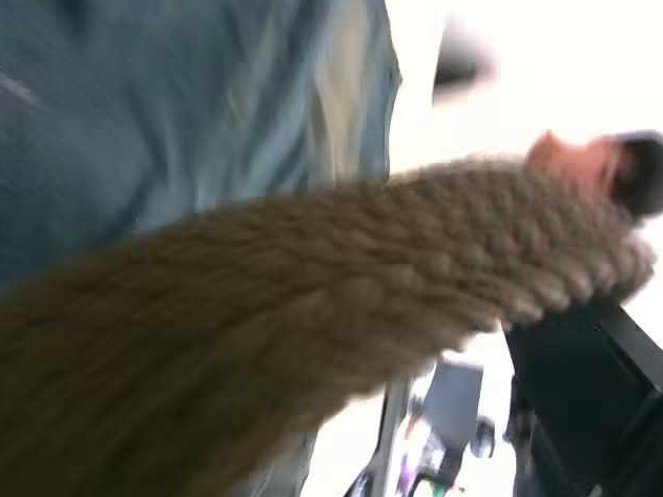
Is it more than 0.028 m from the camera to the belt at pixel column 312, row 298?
Yes.

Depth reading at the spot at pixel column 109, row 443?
0.059 m.

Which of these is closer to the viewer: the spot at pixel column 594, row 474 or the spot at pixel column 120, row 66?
The spot at pixel column 594, row 474.

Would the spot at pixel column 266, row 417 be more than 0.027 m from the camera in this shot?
Yes.

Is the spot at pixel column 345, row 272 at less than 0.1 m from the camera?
Yes.

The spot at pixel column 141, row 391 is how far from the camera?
0.061 m.

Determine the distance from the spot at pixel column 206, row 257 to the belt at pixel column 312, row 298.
0.021 m.

